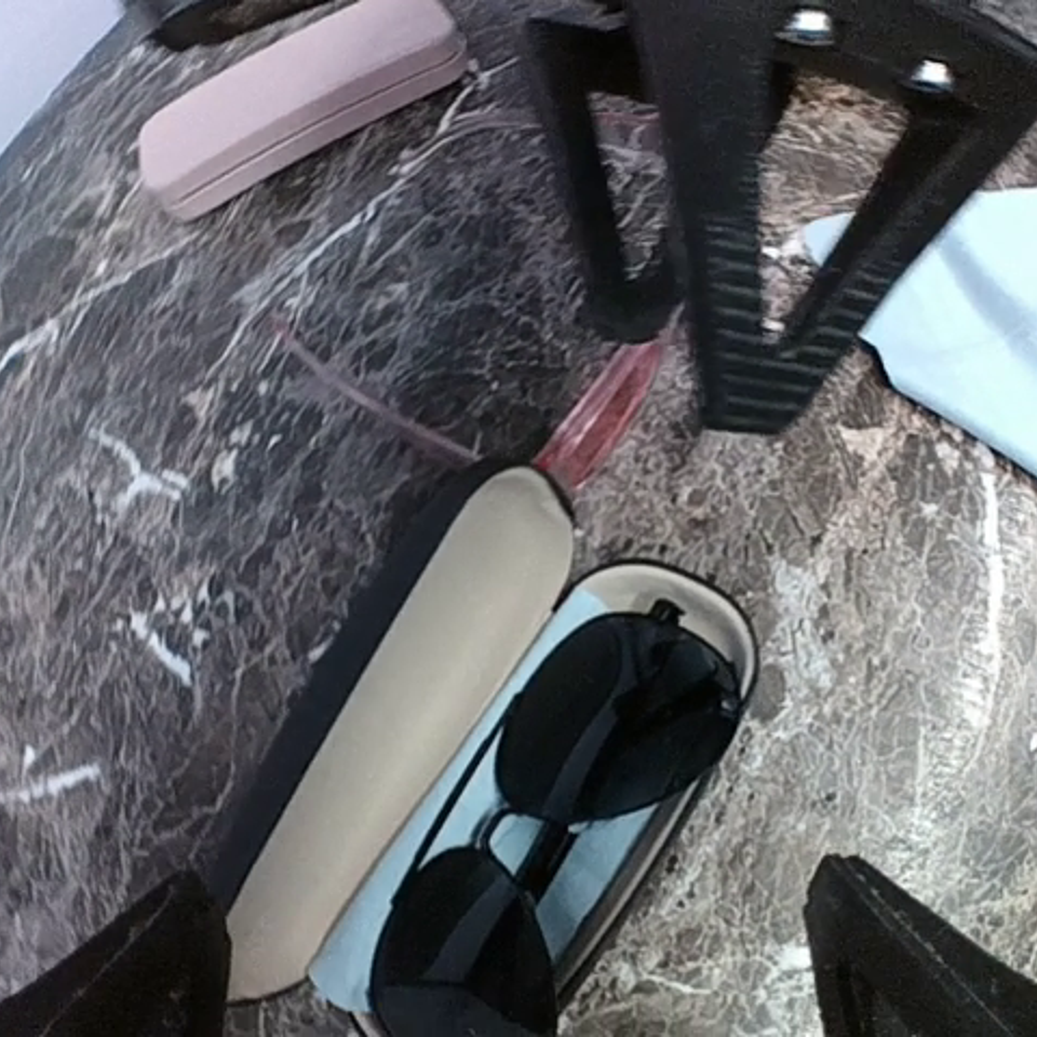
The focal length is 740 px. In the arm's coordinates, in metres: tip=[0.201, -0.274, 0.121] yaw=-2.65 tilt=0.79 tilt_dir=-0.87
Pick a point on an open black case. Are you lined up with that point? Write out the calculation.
Open black case: at (714, 614)
Where the gripper would land, going straight down: (592, 852)
Gap right in the picture ≈ 0.035 m
Gap up in the picture ≈ 0.061 m
Picture right, in the arm's axes = (cos(yaw), sin(yaw)) = (cos(-2.65), sin(-2.65)) = (-0.882, -0.472)
Picture up, in the arm's axes = (-sin(yaw), cos(yaw)) = (0.472, -0.882)
Move = gap right × picture right + gap up × picture up = 0.035 × (-0.882, -0.472) + 0.061 × (0.472, -0.882) = (-0.002, -0.070) m
New position = tip + move = (0.201, -0.274) + (-0.002, -0.070) = (0.199, -0.344) m
Length of the move = √((-0.002)² + (-0.070)²) = 0.070 m
Lined up (within 0.02 m)? 0.070 ≥ 0.02, so no
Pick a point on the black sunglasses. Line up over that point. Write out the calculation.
Black sunglasses: at (564, 793)
Where the gripper would land, going straight down: (592, 852)
Gap right in the picture ≈ -0.005 m
Gap up in the picture ≈ 0.016 m
Picture right, in the arm's axes = (cos(yaw), sin(yaw)) = (cos(-2.65), sin(-2.65)) = (-0.882, -0.472)
Picture up, in the arm's axes = (-sin(yaw), cos(yaw)) = (0.472, -0.882)
Move = gap right × picture right + gap up × picture up = -0.005 × (-0.882, -0.472) + 0.016 × (0.472, -0.882) = (0.012, -0.012) m
New position = tip + move = (0.201, -0.274) + (0.012, -0.012) = (0.213, -0.286) m
Length of the move = √(0.012² + (-0.012)²) = 0.017 m
Lined up to begin with (within 0.02 m)? 0.017 < 0.02, so yes
